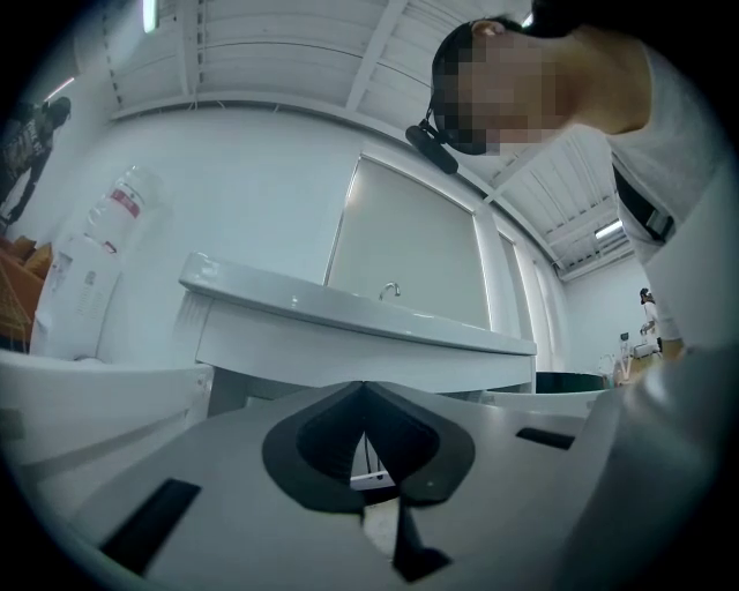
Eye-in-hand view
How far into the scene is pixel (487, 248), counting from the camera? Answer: 1.683m
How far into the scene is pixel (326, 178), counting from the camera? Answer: 0.993m
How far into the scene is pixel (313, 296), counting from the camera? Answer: 0.228m
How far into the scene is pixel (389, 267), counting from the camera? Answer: 1.156m
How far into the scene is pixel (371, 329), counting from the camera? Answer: 0.258m
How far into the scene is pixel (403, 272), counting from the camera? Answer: 1.186m
